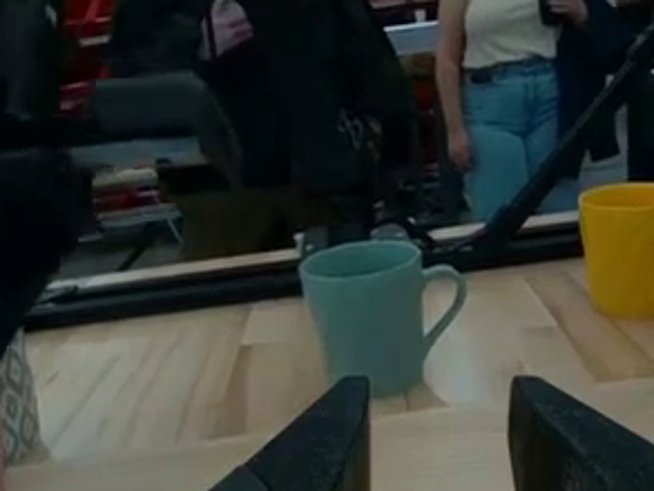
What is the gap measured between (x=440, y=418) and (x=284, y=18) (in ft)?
1.223

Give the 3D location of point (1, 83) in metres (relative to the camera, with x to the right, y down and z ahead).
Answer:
(-0.104, -0.052, 0.245)

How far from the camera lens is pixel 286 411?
553 millimetres

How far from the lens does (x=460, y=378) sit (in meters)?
0.561

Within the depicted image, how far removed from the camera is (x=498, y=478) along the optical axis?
330mm

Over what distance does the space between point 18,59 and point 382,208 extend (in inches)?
22.92

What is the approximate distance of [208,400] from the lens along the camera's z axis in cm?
59.6

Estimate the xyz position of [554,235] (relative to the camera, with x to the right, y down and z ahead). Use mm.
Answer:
(268, -12, 833)

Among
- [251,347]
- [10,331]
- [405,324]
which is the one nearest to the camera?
[10,331]

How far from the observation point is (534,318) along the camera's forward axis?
0.661 meters

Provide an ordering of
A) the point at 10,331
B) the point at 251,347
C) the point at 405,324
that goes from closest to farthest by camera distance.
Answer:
the point at 10,331, the point at 405,324, the point at 251,347

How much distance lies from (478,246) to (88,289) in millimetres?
486

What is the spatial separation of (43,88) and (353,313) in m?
0.304

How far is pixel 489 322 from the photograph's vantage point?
0.665m

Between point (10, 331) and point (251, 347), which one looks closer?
point (10, 331)

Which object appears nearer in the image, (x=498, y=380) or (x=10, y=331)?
(x=10, y=331)

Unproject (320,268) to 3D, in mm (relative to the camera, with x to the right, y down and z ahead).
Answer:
(-4, 19, 566)

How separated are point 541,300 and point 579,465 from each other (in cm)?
65.4

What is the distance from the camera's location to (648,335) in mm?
581

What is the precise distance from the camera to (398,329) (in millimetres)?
523

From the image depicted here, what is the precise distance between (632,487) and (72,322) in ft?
2.814

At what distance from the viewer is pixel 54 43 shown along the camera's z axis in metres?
0.257
